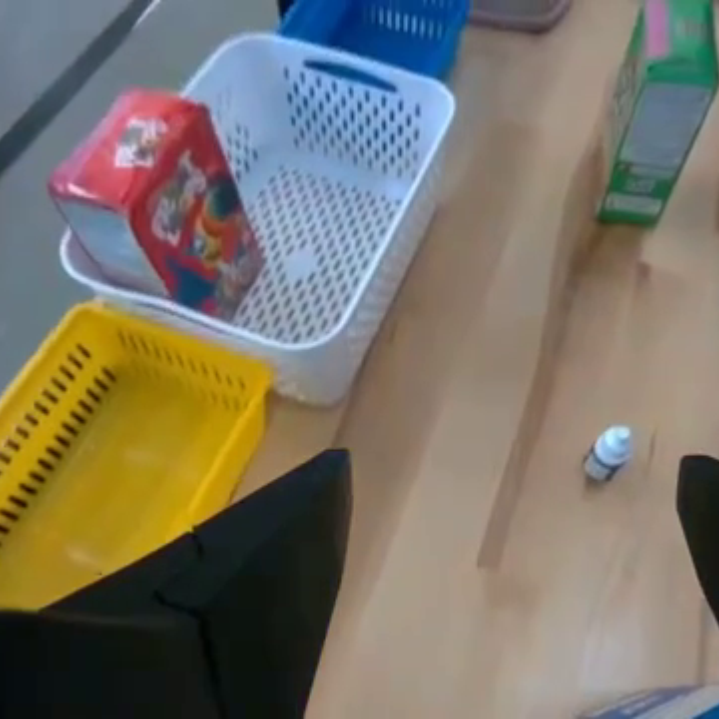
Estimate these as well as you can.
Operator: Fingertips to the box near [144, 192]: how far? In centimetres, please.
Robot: It measures 23.7cm.
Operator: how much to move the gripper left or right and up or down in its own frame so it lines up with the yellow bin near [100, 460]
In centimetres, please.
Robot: Move the gripper 20.2cm to the left and 10.9cm down.
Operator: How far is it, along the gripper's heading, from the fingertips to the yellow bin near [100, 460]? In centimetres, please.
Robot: The yellow bin: 20.9cm.
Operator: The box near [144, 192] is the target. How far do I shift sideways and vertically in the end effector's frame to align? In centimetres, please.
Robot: In the gripper's own frame, pointing the fingers straight at the box near [144, 192] calls for a shift of 14.5cm to the left and 3.1cm up.
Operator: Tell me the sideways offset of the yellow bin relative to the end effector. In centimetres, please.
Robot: Should be 20.2cm to the left.
